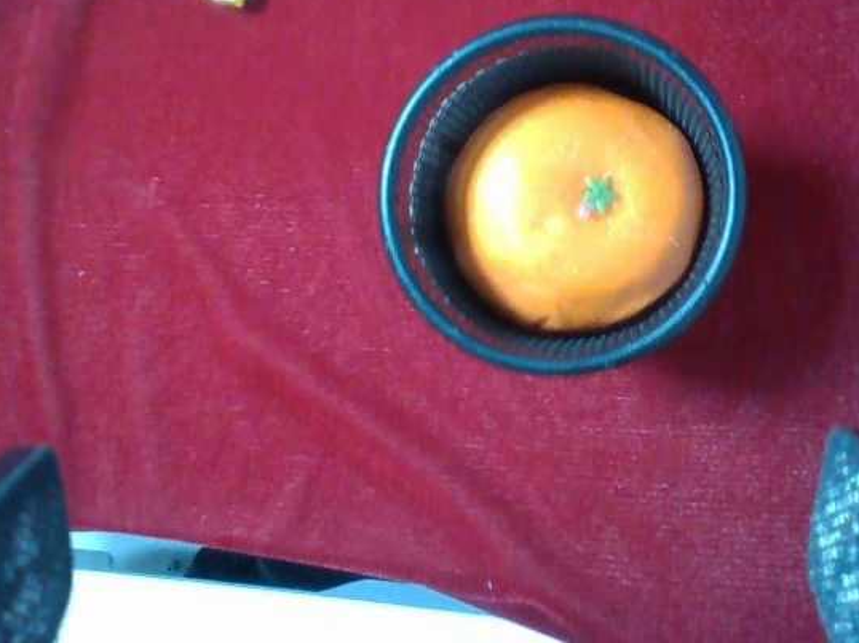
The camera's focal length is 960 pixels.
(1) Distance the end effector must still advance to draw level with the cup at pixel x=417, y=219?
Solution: 0.149 meters along the approach axis.
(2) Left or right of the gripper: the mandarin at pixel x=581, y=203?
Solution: I'd say right.
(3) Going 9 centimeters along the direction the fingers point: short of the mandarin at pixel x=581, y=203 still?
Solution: Yes.
